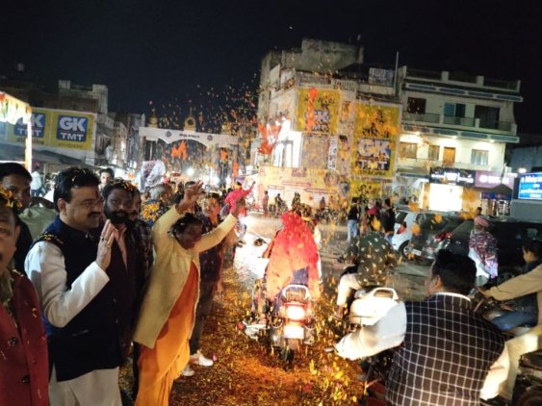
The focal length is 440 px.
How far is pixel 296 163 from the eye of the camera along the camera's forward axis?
35364 mm

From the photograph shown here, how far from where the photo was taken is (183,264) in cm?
379

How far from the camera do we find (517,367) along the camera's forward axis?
4.83 metres

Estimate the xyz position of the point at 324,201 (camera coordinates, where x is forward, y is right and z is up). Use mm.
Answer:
(31244, 3756, 107)

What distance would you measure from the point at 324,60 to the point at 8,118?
38.5 metres

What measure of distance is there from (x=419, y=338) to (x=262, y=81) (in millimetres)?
49478

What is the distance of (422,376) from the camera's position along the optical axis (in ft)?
8.58

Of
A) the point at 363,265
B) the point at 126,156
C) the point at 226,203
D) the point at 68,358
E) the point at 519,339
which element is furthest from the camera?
the point at 126,156

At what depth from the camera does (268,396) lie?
4803 millimetres

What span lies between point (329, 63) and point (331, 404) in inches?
1664

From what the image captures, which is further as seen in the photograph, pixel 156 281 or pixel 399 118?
pixel 399 118

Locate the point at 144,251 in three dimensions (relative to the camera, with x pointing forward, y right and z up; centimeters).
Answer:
(411, -120, -46)

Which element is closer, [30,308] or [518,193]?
[30,308]

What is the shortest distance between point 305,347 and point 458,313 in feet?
13.2

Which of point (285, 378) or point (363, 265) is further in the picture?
point (363, 265)

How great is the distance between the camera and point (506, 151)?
141 feet

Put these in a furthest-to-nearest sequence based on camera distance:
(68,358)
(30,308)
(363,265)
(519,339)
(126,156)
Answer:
(126,156) > (363,265) > (519,339) > (68,358) > (30,308)

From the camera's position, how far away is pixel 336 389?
5230 millimetres

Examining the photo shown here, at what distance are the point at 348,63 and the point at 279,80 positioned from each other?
8.25 meters

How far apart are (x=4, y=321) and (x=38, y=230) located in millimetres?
3413

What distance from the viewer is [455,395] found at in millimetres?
2614

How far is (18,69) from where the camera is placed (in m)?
40.0

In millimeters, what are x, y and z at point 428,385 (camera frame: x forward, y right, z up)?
(2611, 911, -1057)
